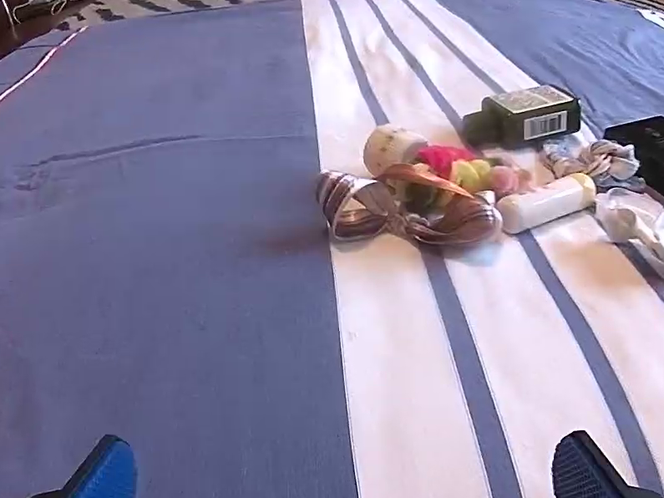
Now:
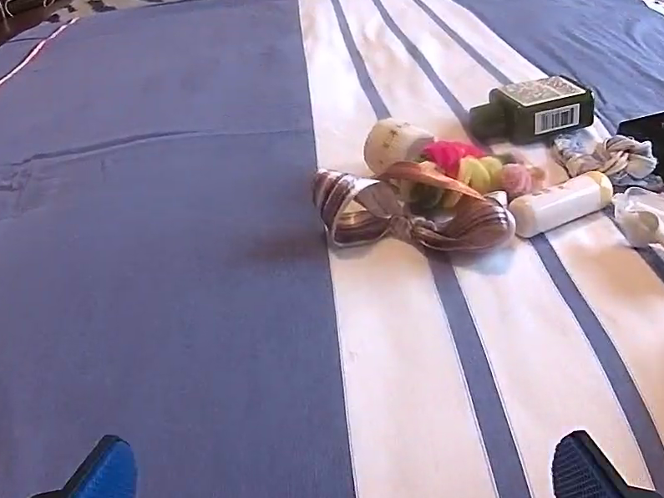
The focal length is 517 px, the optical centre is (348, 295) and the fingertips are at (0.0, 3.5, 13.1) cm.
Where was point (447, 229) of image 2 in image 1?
[439, 225]
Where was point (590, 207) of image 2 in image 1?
[573, 206]
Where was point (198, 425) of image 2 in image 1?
[209, 403]
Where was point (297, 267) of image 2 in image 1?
[301, 259]
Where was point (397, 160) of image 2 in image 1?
[394, 163]
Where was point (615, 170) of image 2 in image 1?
[598, 172]
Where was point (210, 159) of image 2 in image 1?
[219, 161]
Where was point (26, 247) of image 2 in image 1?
[45, 242]
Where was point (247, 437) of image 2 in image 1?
[255, 414]
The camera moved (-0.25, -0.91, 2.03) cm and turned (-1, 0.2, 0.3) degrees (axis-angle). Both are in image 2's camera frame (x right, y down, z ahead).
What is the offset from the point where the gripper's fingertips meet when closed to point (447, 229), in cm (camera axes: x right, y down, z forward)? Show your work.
Same point in image 1: (439, 225)
Lens distortion: small
With the camera's turn undone = (439, 225) rotated by (1, -0.2, -0.3) degrees = (437, 215)
Shift in y = 215 − 229 = -14 px
Pixels from centre = 215 − 295 = -80 px
Depth = (focal length × move down − pixels from centre × move ahead) / shift = (517 × (-0.91) − (-80) × 2.03) / (-14) = (-470.47 − (-162.4)) / (-14) = -308.07 / (-14) = 22.0 cm
Right of the camera = (x − centre x) × depth / focal length = (447 − 348) × 22.0 / 517 = 4.2 cm
Down from the camera = (y − centre y) × depth / focal length = (229 − 295) × 22.0 / 517 = -2.8 cm
From the fingertips = (right, down, depth) − fingertips = (4.2, -2.8, 22.0) − (0.0, 3.5, 13.1) = (4.2, -6.3, 8.9) cm
If I closed now, would that point be between the fingertips? no
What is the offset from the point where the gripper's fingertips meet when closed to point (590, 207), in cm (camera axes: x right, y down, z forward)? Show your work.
Same point in image 1: (573, 206)
Lens distortion: too large to triangulate
Depth by eye ≈ 23.9 cm
Right of the camera ≈ 12.3 cm
Down from the camera ≈ -4.4 cm
From the fingertips = (right, down, depth) − fingertips = (12.3, -4.4, 23.9) − (0.0, 3.5, 13.1) = (12.3, -7.9, 10.8) cm
If I closed now, would that point be between the fingertips? no
